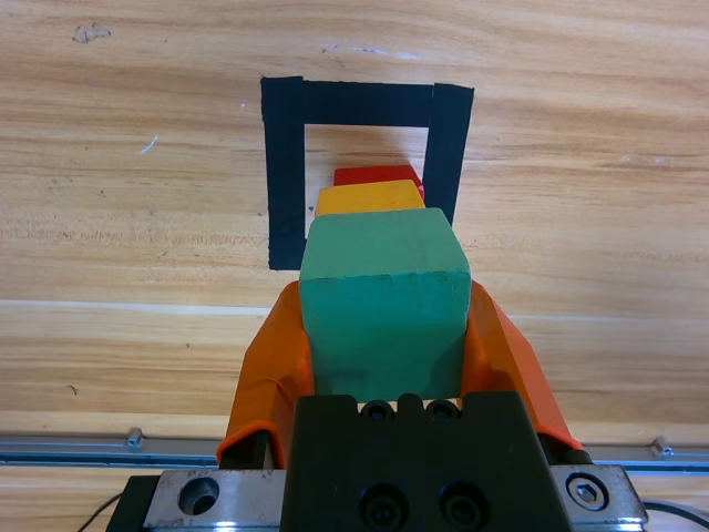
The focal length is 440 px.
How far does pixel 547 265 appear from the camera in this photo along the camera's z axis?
25.6 centimetres

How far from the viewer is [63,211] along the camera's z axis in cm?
23.5

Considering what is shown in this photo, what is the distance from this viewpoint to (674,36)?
0.659ft

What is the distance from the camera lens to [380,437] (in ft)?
0.239

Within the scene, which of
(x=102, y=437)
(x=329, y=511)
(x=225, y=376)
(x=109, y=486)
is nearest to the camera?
(x=329, y=511)

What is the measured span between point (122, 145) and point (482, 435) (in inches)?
8.72

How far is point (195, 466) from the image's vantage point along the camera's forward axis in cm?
31.0

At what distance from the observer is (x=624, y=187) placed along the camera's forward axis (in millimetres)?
235

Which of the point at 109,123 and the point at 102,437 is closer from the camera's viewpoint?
the point at 109,123

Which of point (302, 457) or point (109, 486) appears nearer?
point (302, 457)

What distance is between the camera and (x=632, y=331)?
28.0 centimetres

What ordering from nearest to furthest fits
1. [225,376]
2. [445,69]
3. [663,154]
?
[445,69] < [663,154] < [225,376]

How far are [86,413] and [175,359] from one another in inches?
3.41

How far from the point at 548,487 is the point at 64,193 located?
0.847 feet

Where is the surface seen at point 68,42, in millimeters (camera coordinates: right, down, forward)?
(-131, -104, 198)

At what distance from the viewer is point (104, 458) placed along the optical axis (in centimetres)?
30.7

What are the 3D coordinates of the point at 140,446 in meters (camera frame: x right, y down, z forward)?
(-0.152, 0.126, 0.308)

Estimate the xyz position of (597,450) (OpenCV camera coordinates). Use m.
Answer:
(0.185, 0.137, 0.327)

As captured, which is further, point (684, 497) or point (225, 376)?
point (684, 497)

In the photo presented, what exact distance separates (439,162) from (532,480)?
0.185 m

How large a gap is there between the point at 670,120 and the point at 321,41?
0.179m

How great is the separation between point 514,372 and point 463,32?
0.549 feet

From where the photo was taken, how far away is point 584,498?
0.073 metres
